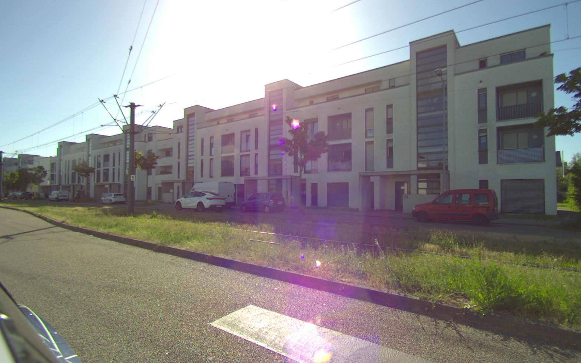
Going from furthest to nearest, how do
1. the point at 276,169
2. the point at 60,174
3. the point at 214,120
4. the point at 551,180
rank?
the point at 60,174
the point at 214,120
the point at 276,169
the point at 551,180

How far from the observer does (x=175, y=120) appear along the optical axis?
46857 mm

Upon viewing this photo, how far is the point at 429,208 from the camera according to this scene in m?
15.8

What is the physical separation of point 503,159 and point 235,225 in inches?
732

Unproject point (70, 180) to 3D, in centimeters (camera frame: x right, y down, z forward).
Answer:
(-4811, -9, 6754)

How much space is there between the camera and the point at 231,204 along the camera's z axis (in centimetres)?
2223

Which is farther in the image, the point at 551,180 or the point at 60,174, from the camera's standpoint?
the point at 60,174

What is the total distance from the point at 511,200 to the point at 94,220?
78.0 feet

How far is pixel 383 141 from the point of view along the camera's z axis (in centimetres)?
2514

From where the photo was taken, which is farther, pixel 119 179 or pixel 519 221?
pixel 119 179

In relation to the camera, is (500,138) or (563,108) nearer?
(563,108)

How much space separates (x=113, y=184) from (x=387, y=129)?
147ft

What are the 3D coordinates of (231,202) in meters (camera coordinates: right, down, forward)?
(-4.08, 1.62, 22.41)

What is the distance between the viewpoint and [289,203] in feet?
104

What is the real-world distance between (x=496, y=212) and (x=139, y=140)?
5404 centimetres

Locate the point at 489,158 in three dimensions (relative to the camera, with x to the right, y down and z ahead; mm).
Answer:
(13826, -1453, 20541)

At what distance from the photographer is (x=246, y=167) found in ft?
116

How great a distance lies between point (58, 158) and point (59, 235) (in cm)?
7874

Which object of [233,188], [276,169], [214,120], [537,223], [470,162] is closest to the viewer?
[537,223]

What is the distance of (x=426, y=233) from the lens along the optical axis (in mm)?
10243

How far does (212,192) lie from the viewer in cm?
2199

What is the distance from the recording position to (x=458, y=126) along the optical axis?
21.8 m

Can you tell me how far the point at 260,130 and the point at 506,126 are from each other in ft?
73.3
